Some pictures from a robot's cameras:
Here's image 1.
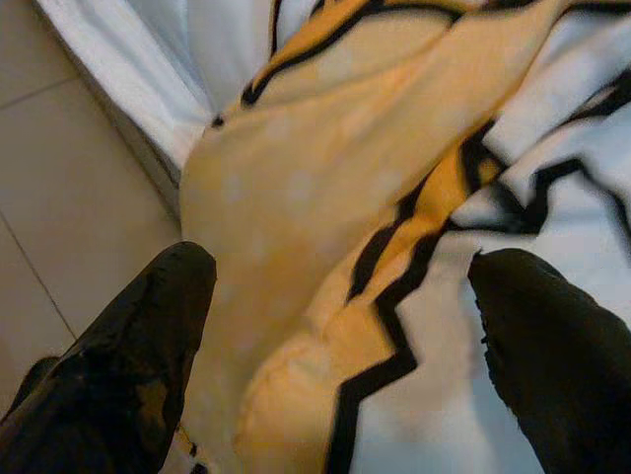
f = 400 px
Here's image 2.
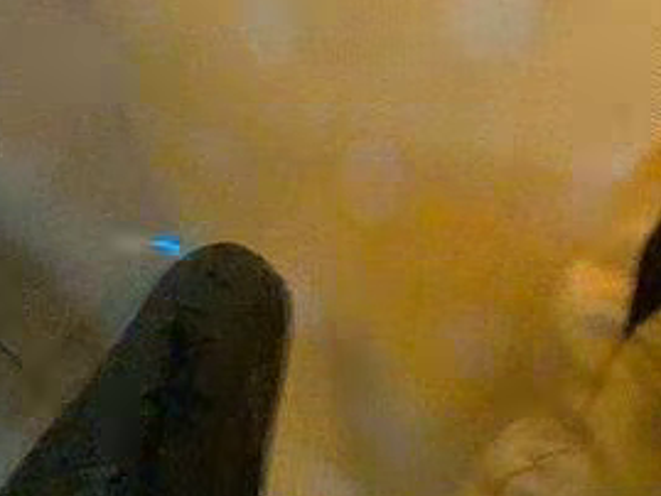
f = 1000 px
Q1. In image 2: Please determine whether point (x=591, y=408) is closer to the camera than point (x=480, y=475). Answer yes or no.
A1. Yes

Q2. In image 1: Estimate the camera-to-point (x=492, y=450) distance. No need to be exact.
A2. About 100 mm

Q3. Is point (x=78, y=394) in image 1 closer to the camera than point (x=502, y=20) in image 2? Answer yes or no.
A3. Yes

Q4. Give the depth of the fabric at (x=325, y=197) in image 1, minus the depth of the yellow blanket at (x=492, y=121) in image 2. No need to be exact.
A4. 31 mm

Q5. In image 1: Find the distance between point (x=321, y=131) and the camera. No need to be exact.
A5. About 142 mm

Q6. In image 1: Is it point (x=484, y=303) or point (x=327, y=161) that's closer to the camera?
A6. Point (x=484, y=303)

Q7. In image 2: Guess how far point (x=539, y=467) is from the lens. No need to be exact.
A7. About 120 mm

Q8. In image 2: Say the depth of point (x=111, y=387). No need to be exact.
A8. About 75 mm

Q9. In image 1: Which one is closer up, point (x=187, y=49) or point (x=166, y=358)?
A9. Point (x=166, y=358)

